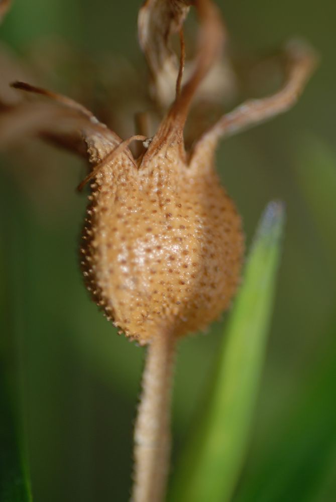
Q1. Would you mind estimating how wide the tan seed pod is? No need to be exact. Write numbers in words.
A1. One centimetre.

